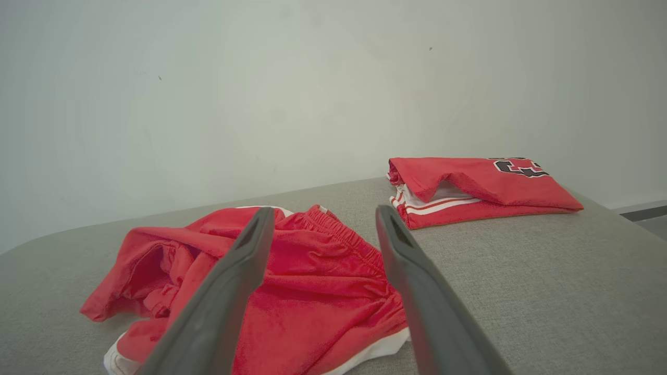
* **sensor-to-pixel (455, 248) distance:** 0.264 meters
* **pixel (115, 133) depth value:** 0.585 meters
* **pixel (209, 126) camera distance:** 0.581 meters
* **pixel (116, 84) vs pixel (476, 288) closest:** Pixel (476, 288)
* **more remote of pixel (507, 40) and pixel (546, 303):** Pixel (507, 40)
